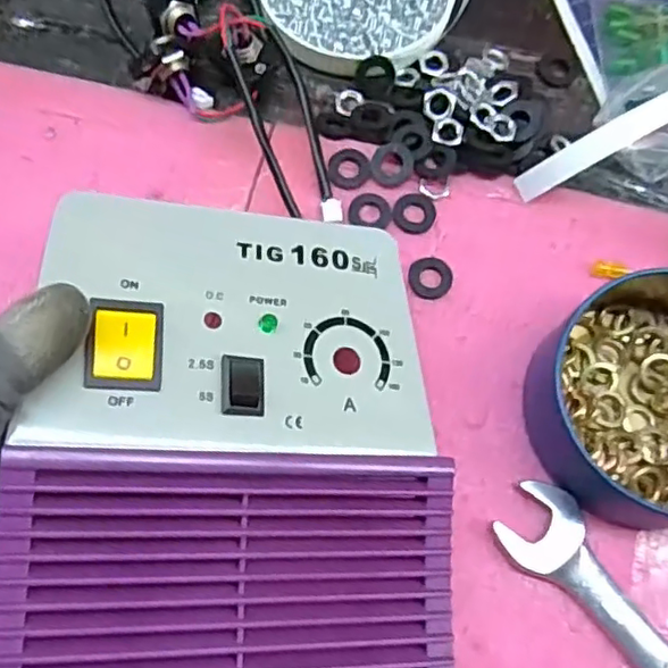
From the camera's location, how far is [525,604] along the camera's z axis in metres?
0.263

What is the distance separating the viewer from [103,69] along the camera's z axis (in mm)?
341

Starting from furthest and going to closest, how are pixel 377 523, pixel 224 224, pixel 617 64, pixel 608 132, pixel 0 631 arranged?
pixel 617 64 > pixel 608 132 > pixel 224 224 > pixel 377 523 > pixel 0 631

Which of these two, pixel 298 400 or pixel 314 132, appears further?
pixel 314 132

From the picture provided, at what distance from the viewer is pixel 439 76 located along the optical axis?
1.133ft

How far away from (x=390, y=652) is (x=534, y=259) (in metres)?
0.183

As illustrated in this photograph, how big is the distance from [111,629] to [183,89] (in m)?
0.240

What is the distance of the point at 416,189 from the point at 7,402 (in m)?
0.204

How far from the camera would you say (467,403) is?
0.292 m

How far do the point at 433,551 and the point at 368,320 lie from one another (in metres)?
0.087

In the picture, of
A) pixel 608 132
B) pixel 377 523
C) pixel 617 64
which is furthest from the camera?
pixel 617 64

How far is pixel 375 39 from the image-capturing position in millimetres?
349

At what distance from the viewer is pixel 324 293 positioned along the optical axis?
0.258 m

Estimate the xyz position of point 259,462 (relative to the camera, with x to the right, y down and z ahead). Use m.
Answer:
(-0.025, 0.043, 0.220)

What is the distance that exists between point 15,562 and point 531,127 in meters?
0.285

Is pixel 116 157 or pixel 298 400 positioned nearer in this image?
pixel 298 400

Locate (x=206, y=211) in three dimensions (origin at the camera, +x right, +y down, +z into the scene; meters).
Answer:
(-0.048, -0.046, 0.256)

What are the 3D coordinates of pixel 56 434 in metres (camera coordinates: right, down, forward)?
(-0.088, 0.032, 0.208)

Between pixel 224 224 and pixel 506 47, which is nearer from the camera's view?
pixel 224 224

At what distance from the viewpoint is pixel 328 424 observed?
0.238 metres

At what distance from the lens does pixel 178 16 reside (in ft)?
1.066

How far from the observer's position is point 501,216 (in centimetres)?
32.3
